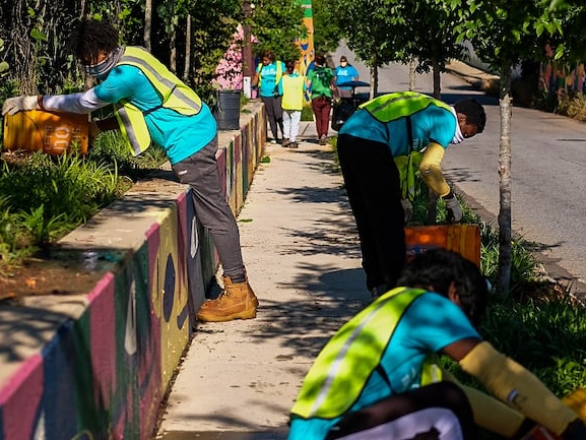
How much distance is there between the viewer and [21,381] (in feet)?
9.54

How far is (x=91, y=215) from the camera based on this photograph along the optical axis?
582 centimetres

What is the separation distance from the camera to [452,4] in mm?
6770

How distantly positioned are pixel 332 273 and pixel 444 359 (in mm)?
3364

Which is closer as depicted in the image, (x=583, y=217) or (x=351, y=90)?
(x=583, y=217)

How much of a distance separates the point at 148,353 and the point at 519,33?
289 centimetres

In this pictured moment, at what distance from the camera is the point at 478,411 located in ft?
13.2

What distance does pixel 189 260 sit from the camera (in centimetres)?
682

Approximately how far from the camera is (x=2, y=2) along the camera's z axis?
492 inches

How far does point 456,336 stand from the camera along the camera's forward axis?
344 cm

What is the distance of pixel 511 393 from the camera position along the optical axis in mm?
3437

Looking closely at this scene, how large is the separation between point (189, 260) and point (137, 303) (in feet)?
6.67

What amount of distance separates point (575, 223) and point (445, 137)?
6033 millimetres

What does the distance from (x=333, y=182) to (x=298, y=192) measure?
1.27m

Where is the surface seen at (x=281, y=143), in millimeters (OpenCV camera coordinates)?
(-207, -1412, 21532)

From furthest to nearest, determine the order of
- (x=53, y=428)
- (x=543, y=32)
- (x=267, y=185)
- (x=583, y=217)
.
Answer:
(x=267, y=185) > (x=583, y=217) > (x=543, y=32) > (x=53, y=428)

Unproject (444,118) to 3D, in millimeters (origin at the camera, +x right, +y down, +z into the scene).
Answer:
(848, -569, 6508)

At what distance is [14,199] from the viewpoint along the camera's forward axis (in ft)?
18.1

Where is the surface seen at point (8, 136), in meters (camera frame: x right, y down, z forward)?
(-1.77, -0.52, 7.22)

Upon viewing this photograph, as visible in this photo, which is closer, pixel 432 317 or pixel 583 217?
pixel 432 317

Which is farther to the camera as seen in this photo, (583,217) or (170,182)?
(583,217)

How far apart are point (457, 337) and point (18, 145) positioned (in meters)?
4.48

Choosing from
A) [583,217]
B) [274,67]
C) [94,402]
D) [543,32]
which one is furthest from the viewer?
[274,67]
